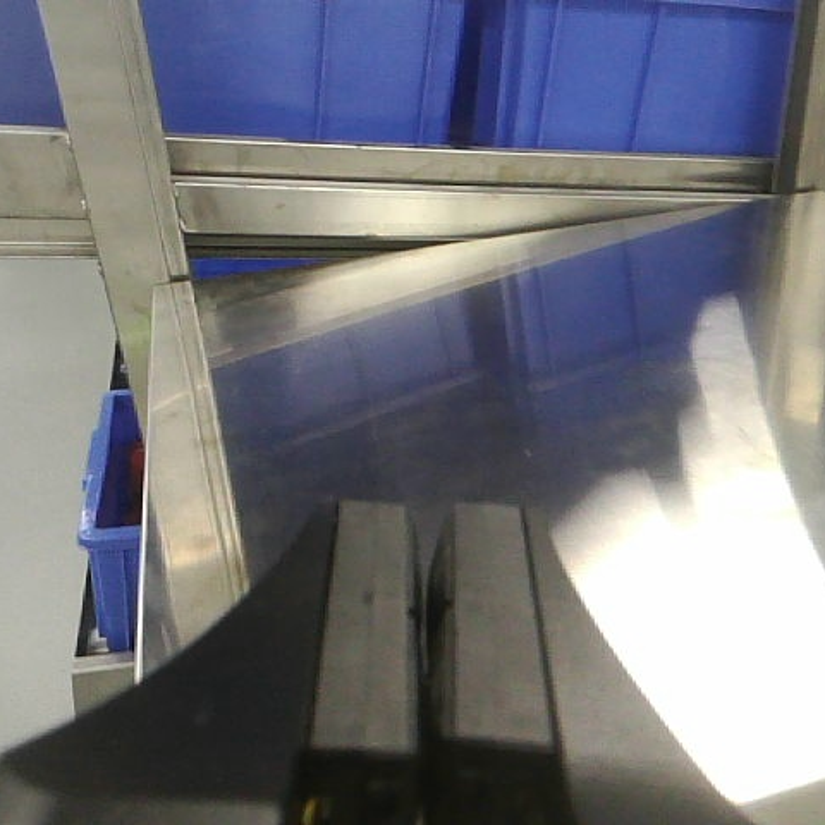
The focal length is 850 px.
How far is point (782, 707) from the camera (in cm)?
26.3
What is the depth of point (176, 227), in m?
0.633
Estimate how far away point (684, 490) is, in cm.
37.3
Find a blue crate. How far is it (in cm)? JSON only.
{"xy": [110, 542], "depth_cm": 79.0}
